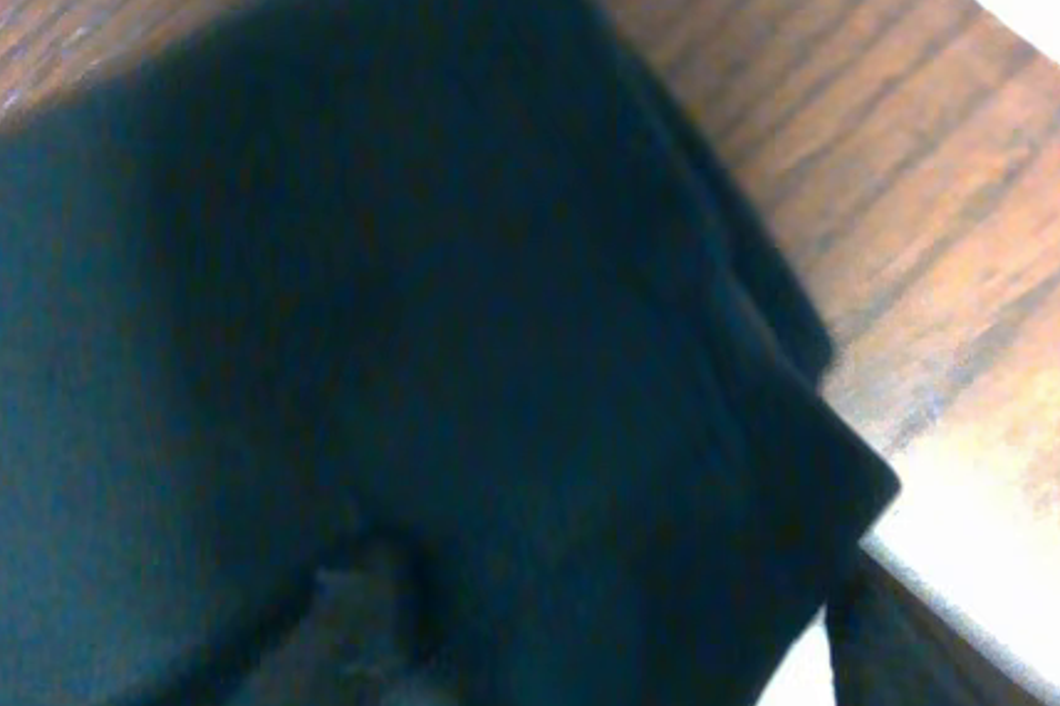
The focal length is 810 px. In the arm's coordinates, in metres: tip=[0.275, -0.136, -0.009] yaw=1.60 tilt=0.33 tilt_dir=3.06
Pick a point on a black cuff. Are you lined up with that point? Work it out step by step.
Black cuff: at (444, 298)
Spot straight below the gripper: (607, 580)
Error right in the picture ≈ -0.019 m
Error up in the picture ≈ 0.035 m
Picture right, in the arm's axes = (cos(yaw), sin(yaw)) = (cos(1.60), sin(1.60)) = (-0.029, 1.000)
Picture up, in the arm's axes = (-sin(yaw), cos(yaw)) = (-1.000, -0.029)
Move = error right × picture right + error up × picture up = -0.019 × (-0.029, 1.000) + 0.035 × (-1.000, -0.029) = (-0.034, -0.020) m
New position = tip + move = (0.275, -0.136) + (-0.034, -0.020) = (0.241, -0.156) m
Length of the move = √((-0.034)² + (-0.020)²) = 0.039 m
Lined up (within 0.02 m)? 0.039 ≥ 0.02, so no
